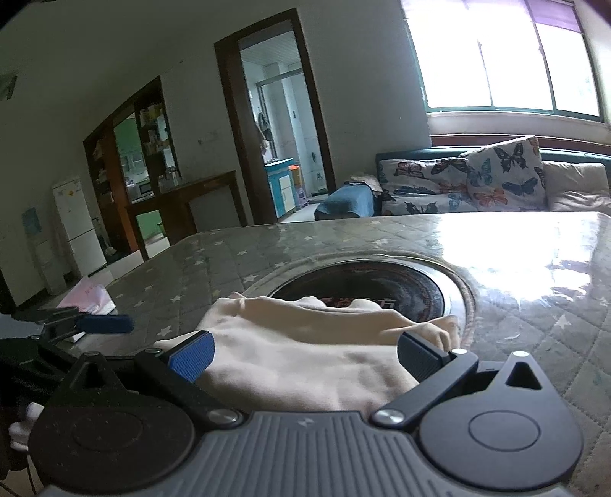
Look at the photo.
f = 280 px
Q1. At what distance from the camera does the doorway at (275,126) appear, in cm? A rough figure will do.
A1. I'd estimate 409 cm.

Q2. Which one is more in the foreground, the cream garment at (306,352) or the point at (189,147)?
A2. Should be the cream garment at (306,352).

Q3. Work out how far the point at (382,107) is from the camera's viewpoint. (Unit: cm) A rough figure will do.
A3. That's 176 cm.

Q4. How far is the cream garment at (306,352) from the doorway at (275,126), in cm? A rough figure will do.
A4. Somewhere around 449 cm.

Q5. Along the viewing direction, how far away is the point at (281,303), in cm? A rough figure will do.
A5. The depth is 31 cm.

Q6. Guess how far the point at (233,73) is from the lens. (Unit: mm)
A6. Looks like 2105 mm.

